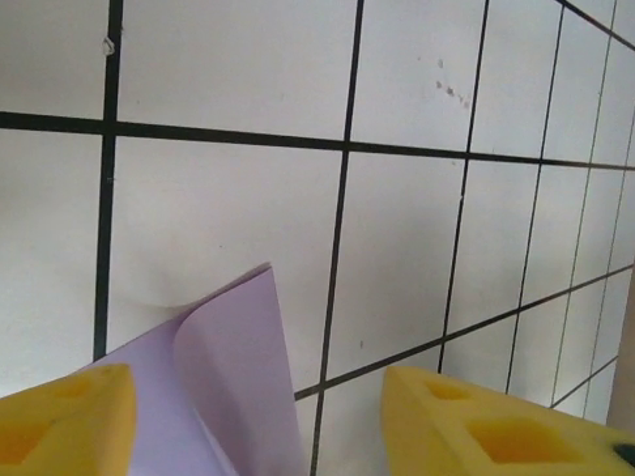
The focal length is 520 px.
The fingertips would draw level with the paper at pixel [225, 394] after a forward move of 0.06m.
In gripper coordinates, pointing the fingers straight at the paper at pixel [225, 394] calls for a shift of 0.01m to the left and 0.07m down.
